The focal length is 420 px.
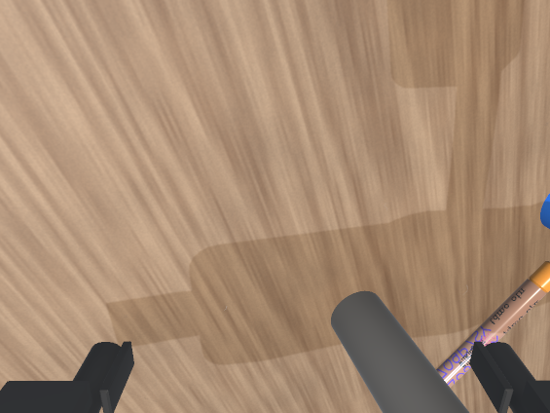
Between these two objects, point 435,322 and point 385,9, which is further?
point 435,322

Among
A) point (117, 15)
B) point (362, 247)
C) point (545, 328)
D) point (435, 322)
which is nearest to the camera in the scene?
point (117, 15)

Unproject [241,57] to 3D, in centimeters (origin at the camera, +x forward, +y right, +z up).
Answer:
(12.0, -0.9, 4.2)

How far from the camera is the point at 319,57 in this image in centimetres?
12.7

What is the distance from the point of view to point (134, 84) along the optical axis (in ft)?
0.376

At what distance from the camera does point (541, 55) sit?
5.94 inches

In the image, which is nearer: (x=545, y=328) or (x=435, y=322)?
(x=435, y=322)

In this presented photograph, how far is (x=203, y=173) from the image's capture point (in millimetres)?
133

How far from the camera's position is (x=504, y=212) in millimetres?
185

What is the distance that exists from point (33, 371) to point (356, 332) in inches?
4.58

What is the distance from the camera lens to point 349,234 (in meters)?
0.163

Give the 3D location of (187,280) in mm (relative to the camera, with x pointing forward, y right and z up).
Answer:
(150, -31, -26)

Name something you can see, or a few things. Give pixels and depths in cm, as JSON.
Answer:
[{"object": "pen", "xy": [501, 320], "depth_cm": 21.0}]

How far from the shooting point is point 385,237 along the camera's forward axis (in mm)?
170

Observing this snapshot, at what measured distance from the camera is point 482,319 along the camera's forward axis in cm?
21.9

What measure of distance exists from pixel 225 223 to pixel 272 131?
0.035 m

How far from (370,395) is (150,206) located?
0.158m

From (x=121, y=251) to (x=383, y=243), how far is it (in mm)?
99
